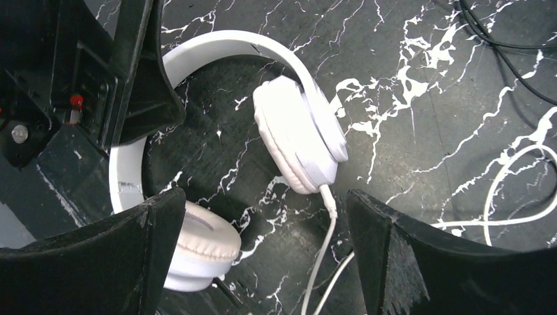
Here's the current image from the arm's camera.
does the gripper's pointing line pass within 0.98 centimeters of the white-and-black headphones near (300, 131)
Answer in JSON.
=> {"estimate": false}
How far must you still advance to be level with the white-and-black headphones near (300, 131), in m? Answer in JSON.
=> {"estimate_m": 0.050}
